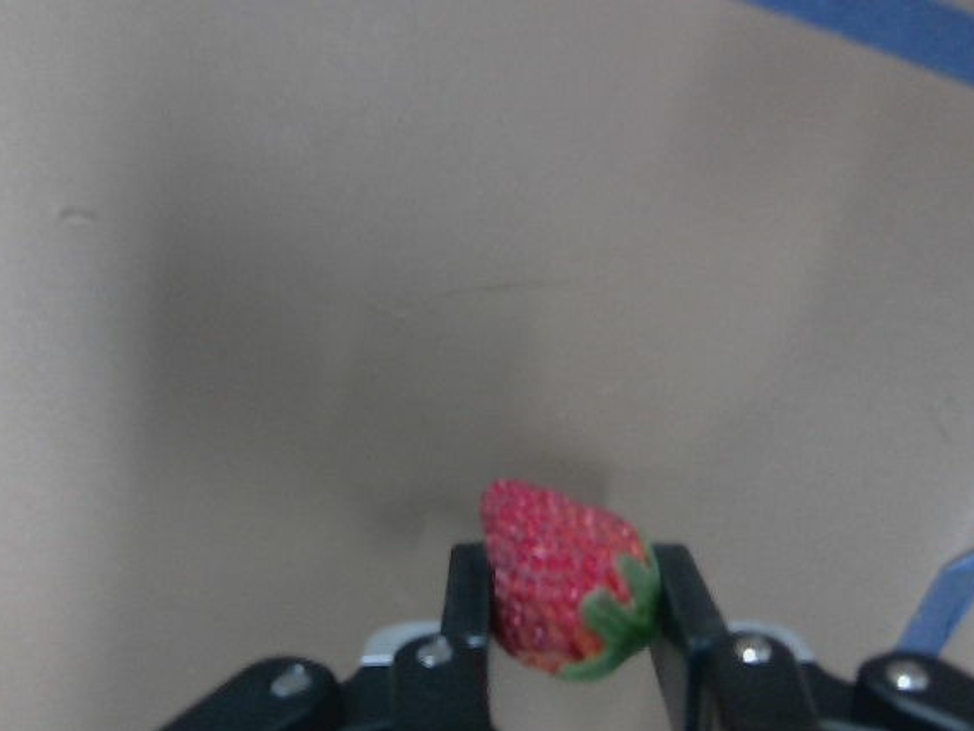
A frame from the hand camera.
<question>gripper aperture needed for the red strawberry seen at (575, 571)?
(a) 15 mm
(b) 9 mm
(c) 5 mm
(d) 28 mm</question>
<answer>d</answer>
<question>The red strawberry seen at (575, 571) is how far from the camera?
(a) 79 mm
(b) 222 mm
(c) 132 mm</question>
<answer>c</answer>
